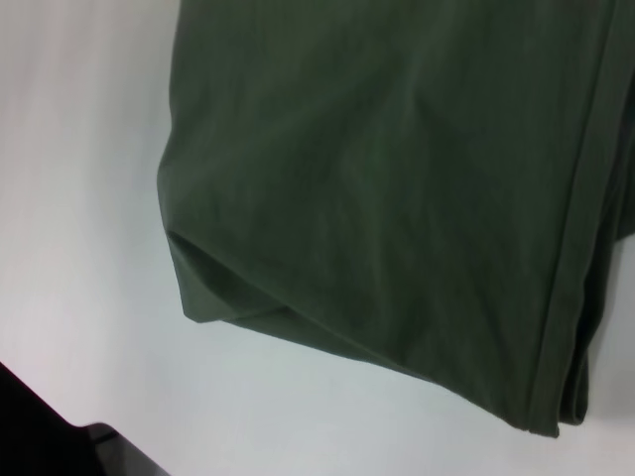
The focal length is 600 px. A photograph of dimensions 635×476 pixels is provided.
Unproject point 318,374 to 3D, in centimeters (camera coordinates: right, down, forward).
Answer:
(-0.2, 7.3, 32.9)

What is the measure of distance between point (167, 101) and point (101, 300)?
6.46 inches

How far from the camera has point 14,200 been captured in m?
0.572

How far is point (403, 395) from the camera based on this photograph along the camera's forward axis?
29.5cm

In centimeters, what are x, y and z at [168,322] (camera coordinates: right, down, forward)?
(-10.7, 5.7, 41.6)

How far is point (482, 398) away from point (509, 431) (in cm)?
2.6

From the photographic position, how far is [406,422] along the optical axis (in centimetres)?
29.3

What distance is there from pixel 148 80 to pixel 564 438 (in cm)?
35.8

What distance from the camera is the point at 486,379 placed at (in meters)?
0.249

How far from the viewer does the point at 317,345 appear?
1.041ft

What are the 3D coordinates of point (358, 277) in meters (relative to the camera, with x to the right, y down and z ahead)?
(0.017, 0.017, 0.282)

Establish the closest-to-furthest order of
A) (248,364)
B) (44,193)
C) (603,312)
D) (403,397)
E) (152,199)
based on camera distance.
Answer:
1. (603,312)
2. (403,397)
3. (248,364)
4. (152,199)
5. (44,193)

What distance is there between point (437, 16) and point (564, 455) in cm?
19.6

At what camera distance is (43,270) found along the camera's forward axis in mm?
531

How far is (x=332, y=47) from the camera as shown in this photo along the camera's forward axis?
306 mm

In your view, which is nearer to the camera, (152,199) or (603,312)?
(603,312)

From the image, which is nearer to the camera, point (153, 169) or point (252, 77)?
point (252, 77)

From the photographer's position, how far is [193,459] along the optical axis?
15.49 inches

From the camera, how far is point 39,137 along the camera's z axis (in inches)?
21.49

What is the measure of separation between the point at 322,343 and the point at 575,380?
125mm

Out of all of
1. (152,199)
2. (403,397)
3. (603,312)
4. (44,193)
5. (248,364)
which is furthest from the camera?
(44,193)

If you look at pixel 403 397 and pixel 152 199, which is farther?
pixel 152 199

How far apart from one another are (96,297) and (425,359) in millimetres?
308
